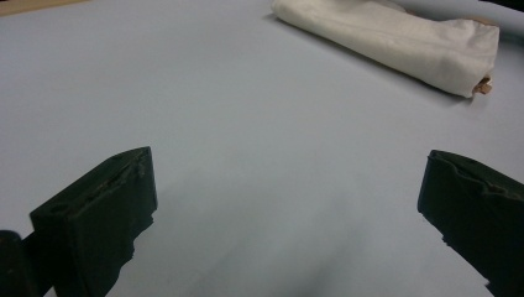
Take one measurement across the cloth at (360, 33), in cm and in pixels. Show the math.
Real size: about 21.1 cm
Endpoints: (276, 15), (494, 64)
Size in pixels = sqrt((494 - 276)^2 + (64 - 15)^2) = 223 px
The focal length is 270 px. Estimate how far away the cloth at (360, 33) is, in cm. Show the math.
Depth = focal length * real size / size in pixels = 270 * 21.1 / 223 = 25.5 cm
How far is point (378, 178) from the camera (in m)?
0.167
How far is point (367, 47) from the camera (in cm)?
26.2
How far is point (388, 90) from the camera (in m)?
0.232
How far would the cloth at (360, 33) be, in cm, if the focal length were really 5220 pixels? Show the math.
Depth = focal length * real size / size in pixels = 5220 * 21.1 / 223 = 493.9 cm
